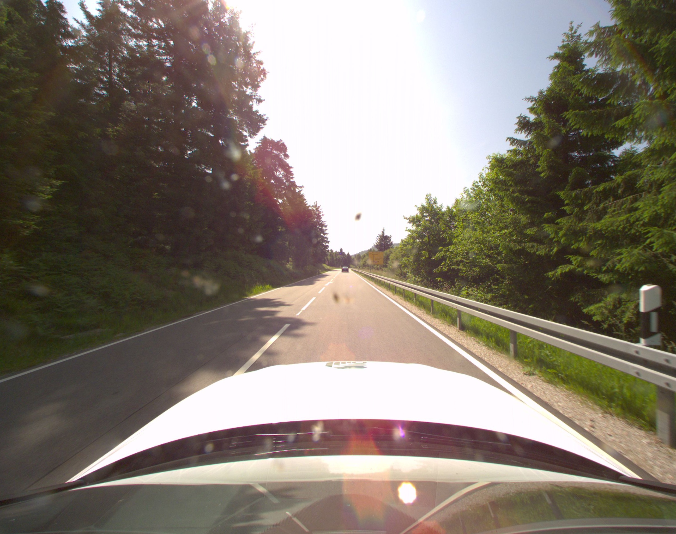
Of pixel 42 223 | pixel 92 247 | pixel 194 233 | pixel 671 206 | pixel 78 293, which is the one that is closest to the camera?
pixel 671 206

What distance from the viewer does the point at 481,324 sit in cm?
561

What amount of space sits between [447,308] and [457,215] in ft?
43.4

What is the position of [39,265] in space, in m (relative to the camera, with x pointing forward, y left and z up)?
(7.97, 9.55, 0.01)

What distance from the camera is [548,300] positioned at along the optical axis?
1093 cm

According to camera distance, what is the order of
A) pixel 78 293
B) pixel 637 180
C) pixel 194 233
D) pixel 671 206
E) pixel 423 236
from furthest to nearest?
pixel 423 236 → pixel 194 233 → pixel 78 293 → pixel 637 180 → pixel 671 206

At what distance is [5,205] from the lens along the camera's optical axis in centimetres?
825

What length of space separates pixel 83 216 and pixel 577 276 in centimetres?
2204

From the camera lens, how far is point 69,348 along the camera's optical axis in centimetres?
534

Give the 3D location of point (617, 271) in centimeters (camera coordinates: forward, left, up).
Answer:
(636, -691, -14)

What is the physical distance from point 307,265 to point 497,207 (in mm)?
41393

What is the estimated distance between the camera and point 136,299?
371 inches

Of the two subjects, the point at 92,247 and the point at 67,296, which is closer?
the point at 67,296

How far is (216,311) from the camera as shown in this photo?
30.9ft

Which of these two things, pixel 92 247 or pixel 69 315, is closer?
pixel 69 315

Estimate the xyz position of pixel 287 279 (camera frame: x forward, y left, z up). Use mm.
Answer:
(31349, 6855, -1688)

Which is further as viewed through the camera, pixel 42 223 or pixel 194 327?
pixel 42 223

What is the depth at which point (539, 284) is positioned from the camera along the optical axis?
38.7 feet

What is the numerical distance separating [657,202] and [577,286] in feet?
18.9

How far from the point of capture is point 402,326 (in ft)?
20.8

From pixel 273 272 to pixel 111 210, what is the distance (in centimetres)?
1589

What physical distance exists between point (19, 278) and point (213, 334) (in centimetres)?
628

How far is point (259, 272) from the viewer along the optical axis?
23.9 m
